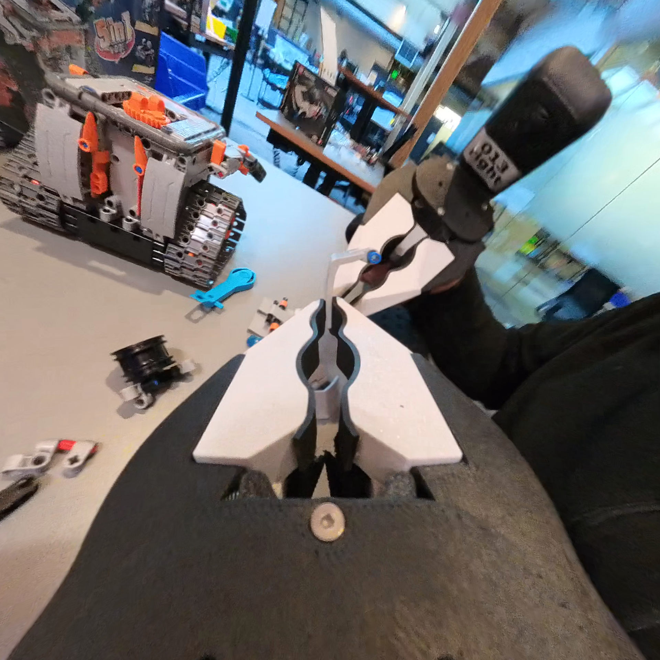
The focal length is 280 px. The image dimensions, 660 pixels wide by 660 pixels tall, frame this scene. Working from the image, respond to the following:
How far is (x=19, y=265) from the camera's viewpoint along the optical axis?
0.200 meters

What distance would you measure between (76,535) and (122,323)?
13.3 centimetres

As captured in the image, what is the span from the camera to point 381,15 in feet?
16.011

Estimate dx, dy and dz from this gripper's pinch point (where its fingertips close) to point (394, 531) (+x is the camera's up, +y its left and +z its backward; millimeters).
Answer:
(-50, -11, 104)

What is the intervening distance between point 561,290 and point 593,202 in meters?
1.025

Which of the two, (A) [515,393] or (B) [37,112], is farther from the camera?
(A) [515,393]

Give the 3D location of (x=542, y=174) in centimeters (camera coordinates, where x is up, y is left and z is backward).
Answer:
(192.8, -264.1, -343.9)

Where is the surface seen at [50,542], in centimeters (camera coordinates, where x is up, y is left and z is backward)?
(-9.4, 12.4, -12.3)

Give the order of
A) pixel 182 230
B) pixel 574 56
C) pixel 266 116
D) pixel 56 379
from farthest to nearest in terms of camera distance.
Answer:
1. pixel 266 116
2. pixel 182 230
3. pixel 56 379
4. pixel 574 56

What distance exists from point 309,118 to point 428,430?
1.909 meters

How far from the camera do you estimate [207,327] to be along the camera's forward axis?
0.241m

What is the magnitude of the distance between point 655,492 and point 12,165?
1.574 ft

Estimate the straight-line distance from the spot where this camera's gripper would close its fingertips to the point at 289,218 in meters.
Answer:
0.373

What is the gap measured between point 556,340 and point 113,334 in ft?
1.471

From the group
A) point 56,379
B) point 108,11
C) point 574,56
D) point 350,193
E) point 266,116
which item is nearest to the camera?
point 574,56

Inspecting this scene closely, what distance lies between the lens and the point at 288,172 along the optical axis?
2617 millimetres

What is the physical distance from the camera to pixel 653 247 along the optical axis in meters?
2.534

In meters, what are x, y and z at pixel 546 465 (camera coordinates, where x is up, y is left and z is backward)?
(-0.109, -0.174, -0.223)

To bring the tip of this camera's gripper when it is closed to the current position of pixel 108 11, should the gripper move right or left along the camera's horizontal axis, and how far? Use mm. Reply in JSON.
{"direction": "left", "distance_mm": 232}

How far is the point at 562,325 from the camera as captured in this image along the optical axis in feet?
1.128

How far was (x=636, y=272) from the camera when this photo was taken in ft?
8.537

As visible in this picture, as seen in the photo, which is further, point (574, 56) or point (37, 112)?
point (37, 112)

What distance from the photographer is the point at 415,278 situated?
0.189m

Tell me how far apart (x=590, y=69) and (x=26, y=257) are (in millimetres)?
366

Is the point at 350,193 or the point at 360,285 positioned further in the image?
the point at 350,193

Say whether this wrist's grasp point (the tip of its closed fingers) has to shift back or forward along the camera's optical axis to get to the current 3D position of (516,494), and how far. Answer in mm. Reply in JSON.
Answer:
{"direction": "back", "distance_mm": 95}

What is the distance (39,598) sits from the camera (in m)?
0.112
